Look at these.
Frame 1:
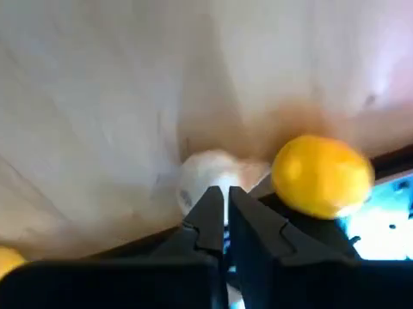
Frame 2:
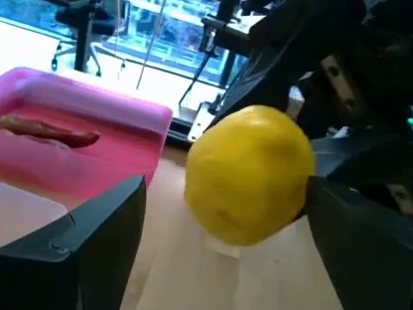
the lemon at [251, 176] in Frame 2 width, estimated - 0.053m
